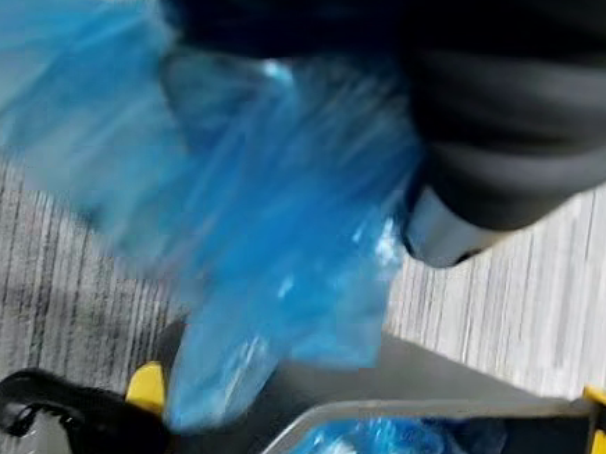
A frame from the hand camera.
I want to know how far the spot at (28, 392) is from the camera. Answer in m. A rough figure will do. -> The distance from the camera to the spot at (28, 392) is 0.46 m.
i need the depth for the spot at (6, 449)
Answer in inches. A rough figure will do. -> The camera sees the spot at (6, 449) at a depth of 20 in.
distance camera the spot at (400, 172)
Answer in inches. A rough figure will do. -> The estimated depth of the spot at (400, 172) from the camera is 4 in.
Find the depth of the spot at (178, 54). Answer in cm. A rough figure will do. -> Along the camera's viewing axis, the spot at (178, 54) is 10 cm out.
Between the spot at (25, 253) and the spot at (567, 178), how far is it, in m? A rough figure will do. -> distance from the spot at (567, 178) to the spot at (25, 253) is roughly 0.55 m
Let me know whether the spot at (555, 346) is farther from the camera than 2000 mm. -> no
